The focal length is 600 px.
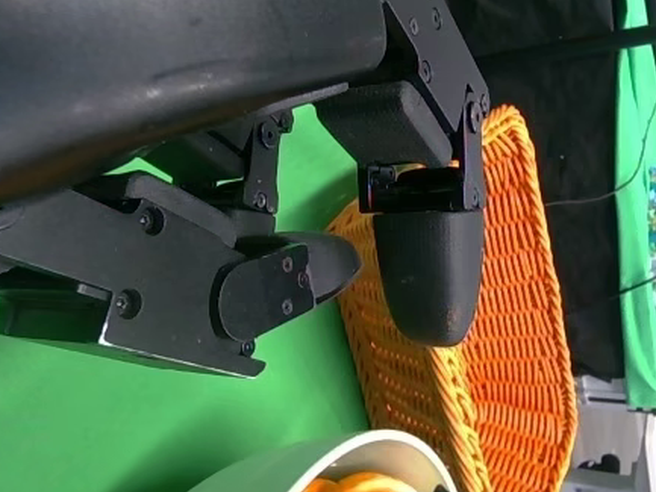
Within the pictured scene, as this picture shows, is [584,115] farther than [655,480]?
No

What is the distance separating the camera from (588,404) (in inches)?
41.91

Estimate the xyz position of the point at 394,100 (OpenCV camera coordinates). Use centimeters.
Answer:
(1.5, -3.2, 12.9)

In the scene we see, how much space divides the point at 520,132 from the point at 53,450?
33.9cm

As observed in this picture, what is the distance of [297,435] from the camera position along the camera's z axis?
0.334m

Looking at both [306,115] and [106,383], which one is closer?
[106,383]

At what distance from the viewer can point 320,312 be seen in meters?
0.352

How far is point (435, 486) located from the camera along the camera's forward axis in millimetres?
268

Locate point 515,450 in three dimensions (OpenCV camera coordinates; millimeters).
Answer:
(149, 163, 465)

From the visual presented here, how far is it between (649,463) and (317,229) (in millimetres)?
1091

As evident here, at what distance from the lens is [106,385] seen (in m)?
0.244

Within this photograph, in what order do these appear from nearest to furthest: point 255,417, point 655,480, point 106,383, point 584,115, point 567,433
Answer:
point 106,383, point 255,417, point 567,433, point 584,115, point 655,480

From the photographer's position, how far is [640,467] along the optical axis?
1.127 m

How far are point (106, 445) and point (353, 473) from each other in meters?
0.101

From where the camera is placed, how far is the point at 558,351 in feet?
1.521

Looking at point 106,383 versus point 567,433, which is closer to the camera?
point 106,383

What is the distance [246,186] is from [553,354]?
1.290 ft

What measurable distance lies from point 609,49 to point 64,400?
75.0 cm

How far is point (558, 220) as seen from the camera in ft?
2.972

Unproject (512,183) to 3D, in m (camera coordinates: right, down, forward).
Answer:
(0.138, -0.046, 0.434)

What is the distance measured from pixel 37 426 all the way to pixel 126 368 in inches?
1.52

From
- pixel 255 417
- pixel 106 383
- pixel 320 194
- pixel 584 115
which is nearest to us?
pixel 106 383

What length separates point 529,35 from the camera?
0.799 m
